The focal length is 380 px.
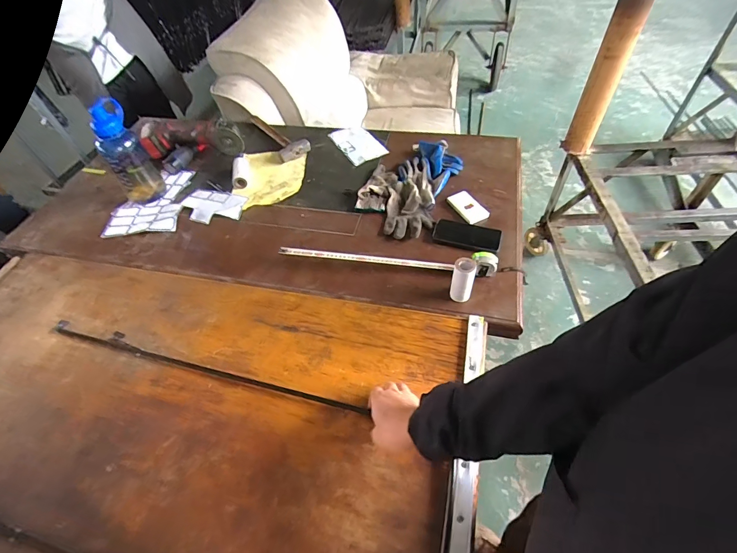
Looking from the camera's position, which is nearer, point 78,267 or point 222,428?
point 222,428

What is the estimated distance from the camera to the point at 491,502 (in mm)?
1226

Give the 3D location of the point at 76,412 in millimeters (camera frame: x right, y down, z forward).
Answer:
(-567, 265, 729)

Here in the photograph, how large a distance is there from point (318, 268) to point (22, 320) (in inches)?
27.34

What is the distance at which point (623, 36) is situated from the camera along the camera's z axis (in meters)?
1.067

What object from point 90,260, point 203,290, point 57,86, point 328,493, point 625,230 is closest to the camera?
point 328,493

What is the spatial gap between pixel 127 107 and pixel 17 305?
114.6 cm

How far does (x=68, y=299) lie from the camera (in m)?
0.896

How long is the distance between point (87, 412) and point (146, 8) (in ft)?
7.271

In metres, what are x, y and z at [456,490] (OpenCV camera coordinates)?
(0.139, 0.340, 0.597)

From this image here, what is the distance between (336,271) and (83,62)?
4.990 ft

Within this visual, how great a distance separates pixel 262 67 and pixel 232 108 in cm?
18.3

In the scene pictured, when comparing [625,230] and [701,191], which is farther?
[701,191]

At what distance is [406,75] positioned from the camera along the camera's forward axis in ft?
6.648

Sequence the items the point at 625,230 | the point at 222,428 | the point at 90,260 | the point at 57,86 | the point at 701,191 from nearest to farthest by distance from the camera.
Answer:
the point at 222,428, the point at 90,260, the point at 625,230, the point at 701,191, the point at 57,86

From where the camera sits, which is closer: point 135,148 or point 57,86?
point 135,148

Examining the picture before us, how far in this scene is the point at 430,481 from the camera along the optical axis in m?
0.606

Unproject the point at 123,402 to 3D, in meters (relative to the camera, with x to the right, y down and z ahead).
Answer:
(-0.478, 0.246, 0.731)

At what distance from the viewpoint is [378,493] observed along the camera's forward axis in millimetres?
604

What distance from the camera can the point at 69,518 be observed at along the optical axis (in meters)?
0.615

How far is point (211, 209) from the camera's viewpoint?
1049mm

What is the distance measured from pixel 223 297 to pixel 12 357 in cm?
45.7

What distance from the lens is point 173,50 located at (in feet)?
7.269
